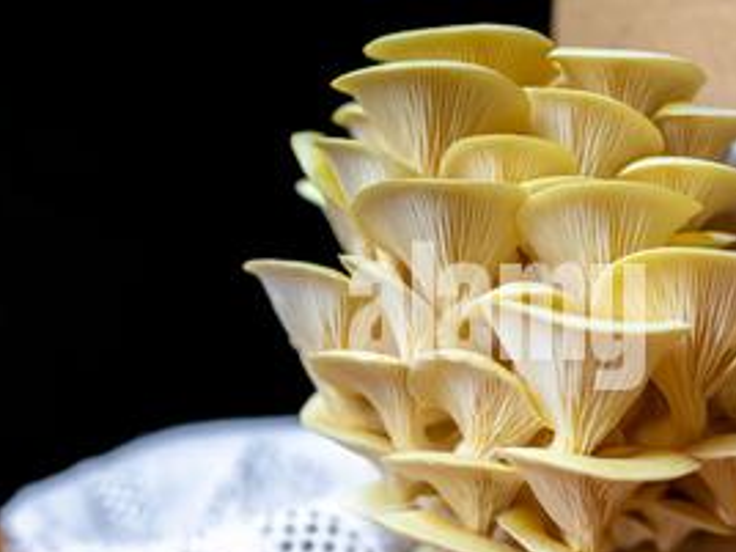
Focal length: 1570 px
So how long's the golden mushroom cap at (435, 105)? Roughly is fine. -> 0.06 m
How far is the yellow oyster mushroom at (698, 303) from me, looking through this camera? Roughly is fine. -> 0.47 m
What's the as-the-crow-flies distance from the yellow oyster mushroom at (698, 303) to the golden mushroom cap at (435, 105)? Roughly is fine. -> 0.10 m
